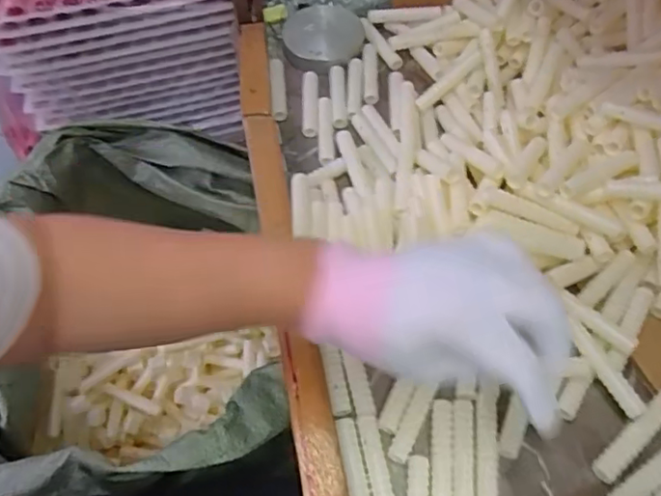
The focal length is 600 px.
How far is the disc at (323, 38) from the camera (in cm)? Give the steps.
Opposite edges: (281, 36), (366, 37)
Physical span: about 9.3 cm
Span in pixels = sqrt((366 - 281)^2 + (37 - 36)^2) = 85 px
Distance = focal length * physical span / span in pixels = 600 * 9.3 / 85 = 65.6 cm
